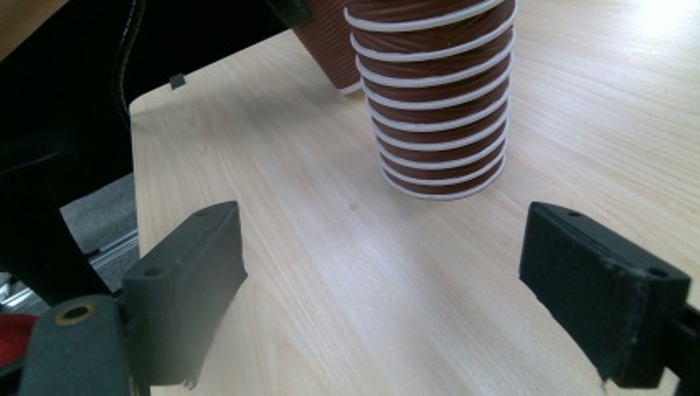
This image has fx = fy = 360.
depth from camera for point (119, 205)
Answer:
Somewhere near 57.9 in.
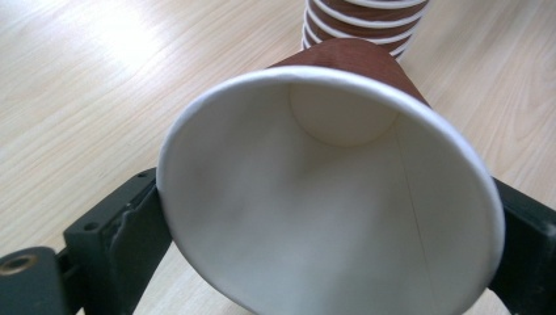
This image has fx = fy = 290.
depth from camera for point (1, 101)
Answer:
Somewhere near 9.1 in.
